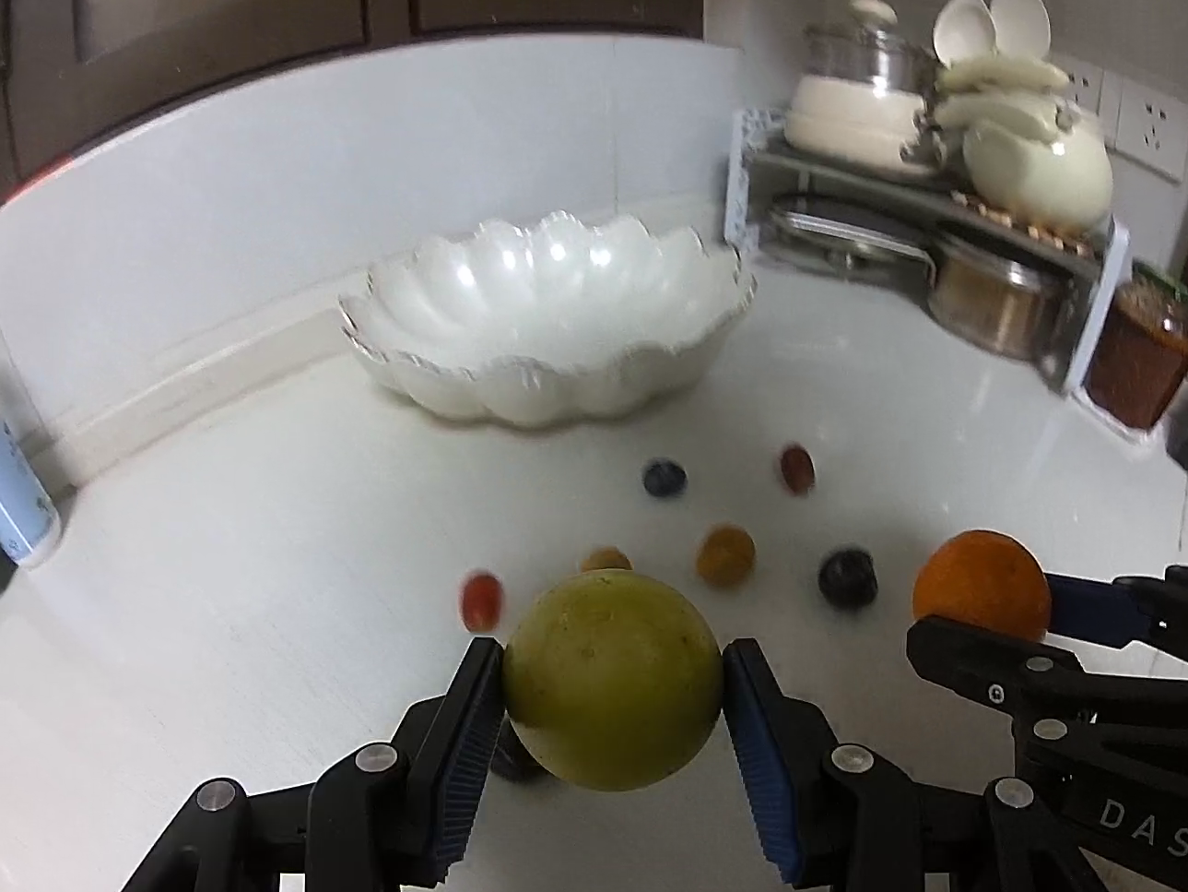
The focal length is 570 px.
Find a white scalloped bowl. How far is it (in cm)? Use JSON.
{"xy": [565, 319], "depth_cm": 44.3}
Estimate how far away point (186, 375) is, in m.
0.356
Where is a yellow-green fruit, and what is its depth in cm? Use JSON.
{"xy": [611, 669], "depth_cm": 9.8}
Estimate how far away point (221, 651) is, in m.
0.225
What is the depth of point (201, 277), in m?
0.331
